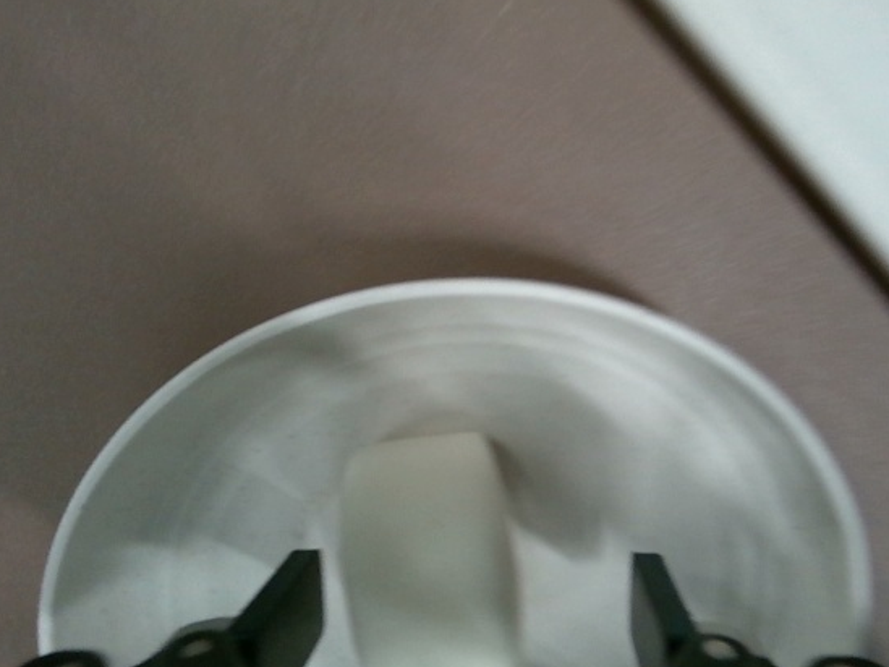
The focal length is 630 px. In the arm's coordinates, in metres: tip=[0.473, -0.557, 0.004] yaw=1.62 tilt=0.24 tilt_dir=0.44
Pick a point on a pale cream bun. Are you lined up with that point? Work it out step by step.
Pale cream bun: at (431, 567)
Going straight down, the gripper lands at: (475, 598)
Error right in the picture ≈ -0.009 m
Error up in the picture ≈ 0.024 m
Picture right, in the arm's axes = (cos(yaw), sin(yaw)) = (cos(1.62), sin(1.62)) = (-0.049, 0.999)
Picture up, in the arm's axes = (-sin(yaw), cos(yaw)) = (-0.999, -0.049)
Move = error right × picture right + error up × picture up = -0.009 × (-0.049, 0.999) + 0.024 × (-0.999, -0.049) = (-0.024, -0.010) m
Target = tip + move = (0.473, -0.557) + (-0.024, -0.010) = (0.449, -0.567) m
Length of the move = √((-0.024)² + (-0.010)²) = 0.026 m
Lined up (within 0.02 m)? 0.026 ≥ 0.02, so no
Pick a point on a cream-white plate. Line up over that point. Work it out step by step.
Cream-white plate: at (188, 412)
Going straight down, the gripper lands at: (475, 598)
Error right in the picture ≈ -0.064 m
Error up in the picture ≈ 0.056 m
Picture right, in the arm's axes = (cos(yaw), sin(yaw)) = (cos(1.62), sin(1.62)) = (-0.049, 0.999)
Picture up, in the arm's axes = (-sin(yaw), cos(yaw)) = (-0.999, -0.049)
Move = error right × picture right + error up × picture up = -0.064 × (-0.049, 0.999) + 0.056 × (-0.999, -0.049) = (-0.053, -0.067) m
Target = tip + move = (0.473, -0.557) + (-0.053, -0.067) = (0.420, -0.624) m
Length of the move = √((-0.053)² + (-0.067)²) = 0.085 m
Lined up to begin with (within 0.02 m)? 0.085 ≥ 0.02, so no
